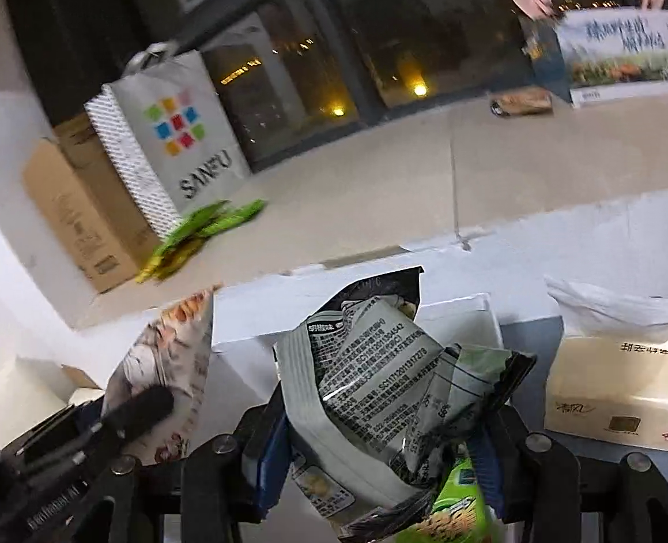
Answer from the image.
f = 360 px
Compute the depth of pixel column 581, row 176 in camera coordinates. 10.9 inches
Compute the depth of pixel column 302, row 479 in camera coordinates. 3.6 inches
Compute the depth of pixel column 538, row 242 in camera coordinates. 10.7 inches
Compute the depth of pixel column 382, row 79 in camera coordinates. 28.3 inches
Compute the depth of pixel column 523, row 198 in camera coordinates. 11.4 inches
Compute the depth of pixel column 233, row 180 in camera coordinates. 34.4 inches
